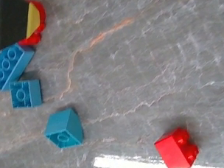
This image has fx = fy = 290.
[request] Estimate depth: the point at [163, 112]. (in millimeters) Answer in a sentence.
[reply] Seen from the camera, the point at [163, 112] lies at a depth of 289mm.
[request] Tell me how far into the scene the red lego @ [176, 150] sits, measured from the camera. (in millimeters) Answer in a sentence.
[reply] From where the picture was taken, the red lego @ [176, 150] is about 254mm away.
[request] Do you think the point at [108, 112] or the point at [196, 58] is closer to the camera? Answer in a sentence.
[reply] From the camera's viewpoint, the closer of the point at [108, 112] and the point at [196, 58] is the point at [196, 58].
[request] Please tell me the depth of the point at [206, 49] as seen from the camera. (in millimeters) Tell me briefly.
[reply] From the lens, the point at [206, 49] is about 267mm away.
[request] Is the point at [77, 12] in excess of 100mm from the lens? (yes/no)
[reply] yes
